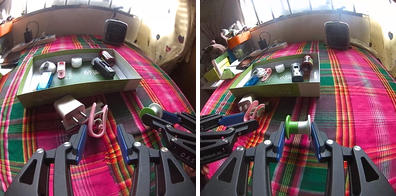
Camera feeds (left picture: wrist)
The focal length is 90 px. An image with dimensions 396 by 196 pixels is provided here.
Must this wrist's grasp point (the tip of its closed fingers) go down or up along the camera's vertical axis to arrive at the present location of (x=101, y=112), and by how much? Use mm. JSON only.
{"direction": "up", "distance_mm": 22}

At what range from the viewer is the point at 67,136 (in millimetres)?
120

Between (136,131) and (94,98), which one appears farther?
(94,98)

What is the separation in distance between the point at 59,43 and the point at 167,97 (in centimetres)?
46.9

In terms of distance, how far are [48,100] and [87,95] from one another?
2.77 inches

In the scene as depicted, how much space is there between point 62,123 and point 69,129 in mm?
21

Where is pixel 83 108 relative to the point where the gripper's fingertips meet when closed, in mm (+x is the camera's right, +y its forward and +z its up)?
(-24, -2, 27)

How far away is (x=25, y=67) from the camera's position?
0.674 feet

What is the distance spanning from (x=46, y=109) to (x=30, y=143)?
6.5cm

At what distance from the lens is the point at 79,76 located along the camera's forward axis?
7.96 inches

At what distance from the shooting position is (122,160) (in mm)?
107

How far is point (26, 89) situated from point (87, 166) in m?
0.18

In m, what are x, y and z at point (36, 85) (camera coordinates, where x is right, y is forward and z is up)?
(-0.134, 0.169, 0.029)

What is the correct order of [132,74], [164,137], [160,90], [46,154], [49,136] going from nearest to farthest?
[46,154] → [164,137] → [49,136] → [132,74] → [160,90]

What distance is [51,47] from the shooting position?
304 millimetres

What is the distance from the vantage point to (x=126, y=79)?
0.17m

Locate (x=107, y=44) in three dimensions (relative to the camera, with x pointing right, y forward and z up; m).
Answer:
(0.045, 0.401, 0.264)

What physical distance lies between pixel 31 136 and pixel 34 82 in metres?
0.12

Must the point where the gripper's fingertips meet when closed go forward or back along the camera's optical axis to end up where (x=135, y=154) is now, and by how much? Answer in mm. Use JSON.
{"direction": "back", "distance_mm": 65}

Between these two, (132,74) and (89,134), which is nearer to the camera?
(89,134)

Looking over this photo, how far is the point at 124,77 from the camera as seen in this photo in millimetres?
229

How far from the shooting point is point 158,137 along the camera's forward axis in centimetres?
13.5

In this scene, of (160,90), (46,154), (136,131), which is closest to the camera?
(46,154)

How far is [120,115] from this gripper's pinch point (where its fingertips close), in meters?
0.04

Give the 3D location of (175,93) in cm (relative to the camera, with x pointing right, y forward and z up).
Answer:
(26.9, 24.1, 2.0)

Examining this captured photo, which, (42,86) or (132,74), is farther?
(132,74)

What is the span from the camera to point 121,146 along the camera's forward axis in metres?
0.09
